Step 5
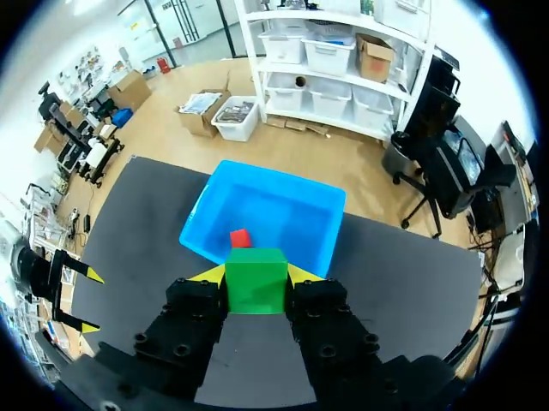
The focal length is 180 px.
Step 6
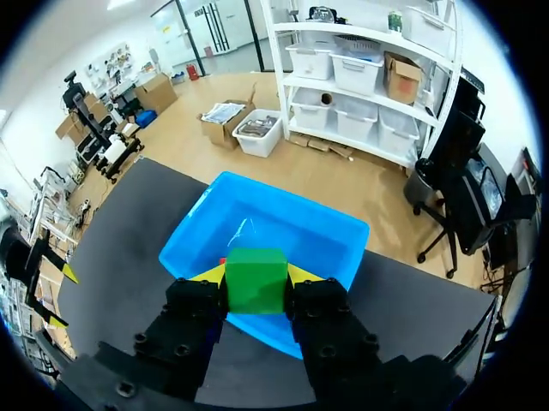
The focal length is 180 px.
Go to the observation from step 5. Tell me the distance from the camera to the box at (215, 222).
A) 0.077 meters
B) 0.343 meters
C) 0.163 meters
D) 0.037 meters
B
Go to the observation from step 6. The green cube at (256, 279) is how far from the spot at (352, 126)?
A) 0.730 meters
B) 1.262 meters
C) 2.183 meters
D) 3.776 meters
B
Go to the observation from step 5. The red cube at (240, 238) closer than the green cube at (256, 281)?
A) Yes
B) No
B
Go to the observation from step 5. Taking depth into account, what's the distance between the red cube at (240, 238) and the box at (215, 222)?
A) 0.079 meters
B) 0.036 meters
A
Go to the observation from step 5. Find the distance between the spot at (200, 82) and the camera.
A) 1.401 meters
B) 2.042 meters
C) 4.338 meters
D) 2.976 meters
B
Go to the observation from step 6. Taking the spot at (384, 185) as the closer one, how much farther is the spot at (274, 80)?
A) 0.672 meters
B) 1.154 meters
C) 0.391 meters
B
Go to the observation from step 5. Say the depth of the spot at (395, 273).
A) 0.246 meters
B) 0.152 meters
A
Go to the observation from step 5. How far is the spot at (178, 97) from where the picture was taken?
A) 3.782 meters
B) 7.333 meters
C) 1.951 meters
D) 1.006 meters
C
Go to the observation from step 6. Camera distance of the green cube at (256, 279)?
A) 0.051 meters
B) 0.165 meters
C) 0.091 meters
C
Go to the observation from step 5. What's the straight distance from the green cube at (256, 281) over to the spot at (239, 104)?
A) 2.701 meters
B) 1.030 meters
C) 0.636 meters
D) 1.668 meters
D
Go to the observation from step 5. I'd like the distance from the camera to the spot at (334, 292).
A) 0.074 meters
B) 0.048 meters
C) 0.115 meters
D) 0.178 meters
A
